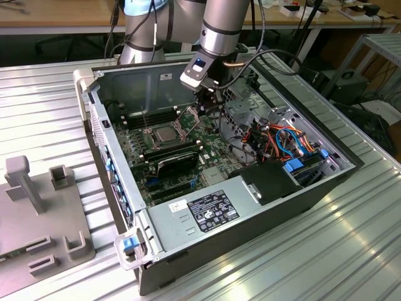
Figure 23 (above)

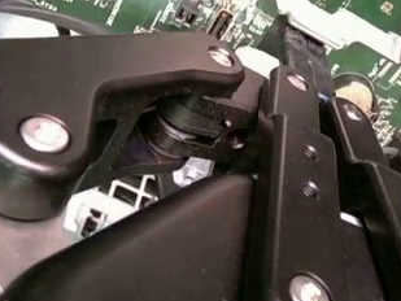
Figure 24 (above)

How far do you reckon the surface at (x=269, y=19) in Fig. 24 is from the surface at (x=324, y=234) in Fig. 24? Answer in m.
0.136 metres.

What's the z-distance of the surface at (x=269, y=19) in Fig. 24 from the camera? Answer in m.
0.199 metres.

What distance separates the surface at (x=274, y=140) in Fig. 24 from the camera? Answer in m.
0.097 metres.

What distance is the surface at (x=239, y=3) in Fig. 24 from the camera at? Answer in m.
0.196 metres.

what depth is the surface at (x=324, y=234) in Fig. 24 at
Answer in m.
0.079 metres.

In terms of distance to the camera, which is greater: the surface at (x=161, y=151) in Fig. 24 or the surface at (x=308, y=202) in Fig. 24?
The surface at (x=161, y=151) in Fig. 24.

